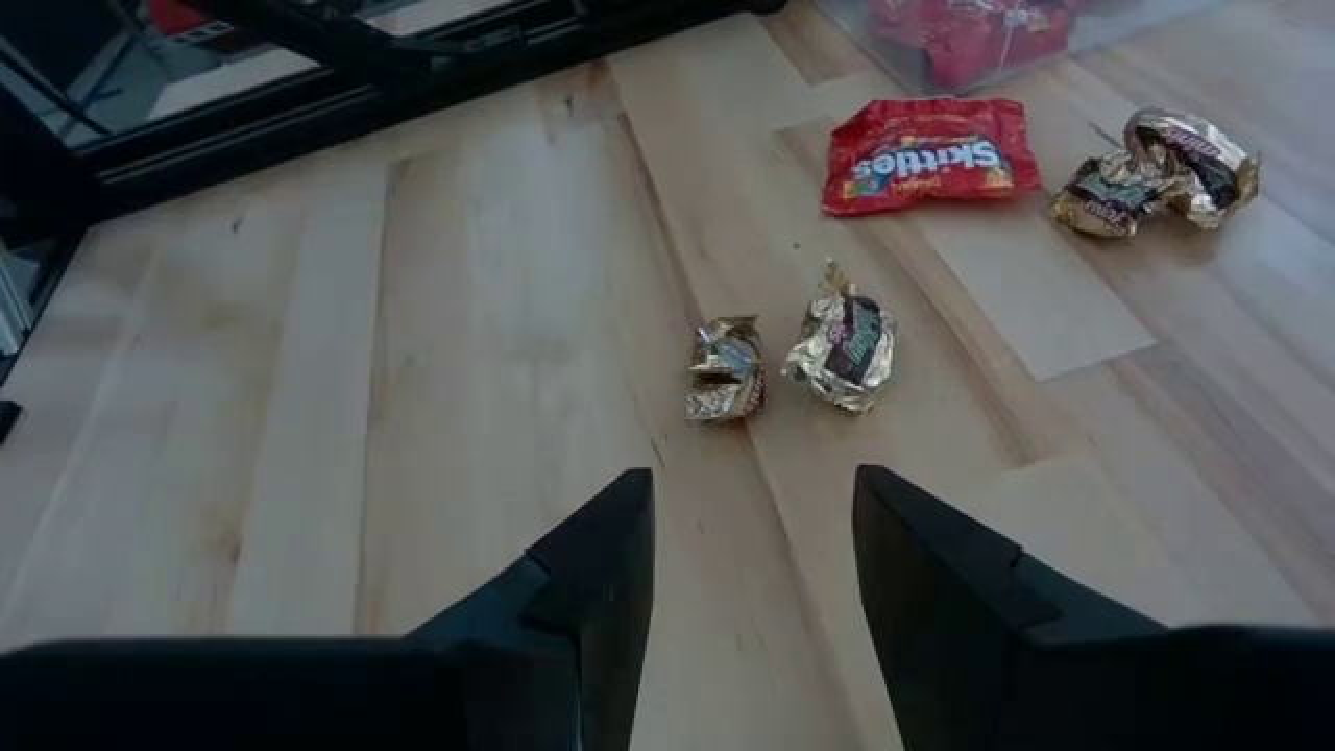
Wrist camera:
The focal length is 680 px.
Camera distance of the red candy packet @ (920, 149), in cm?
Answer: 28.1 cm.
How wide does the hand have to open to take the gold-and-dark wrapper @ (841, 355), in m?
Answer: About 0.031 m across.
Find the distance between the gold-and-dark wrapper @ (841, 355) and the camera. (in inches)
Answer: Somewhere near 8.5 in.
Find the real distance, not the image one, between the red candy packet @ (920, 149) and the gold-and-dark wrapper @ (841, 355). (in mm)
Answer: Somewhere around 119 mm.
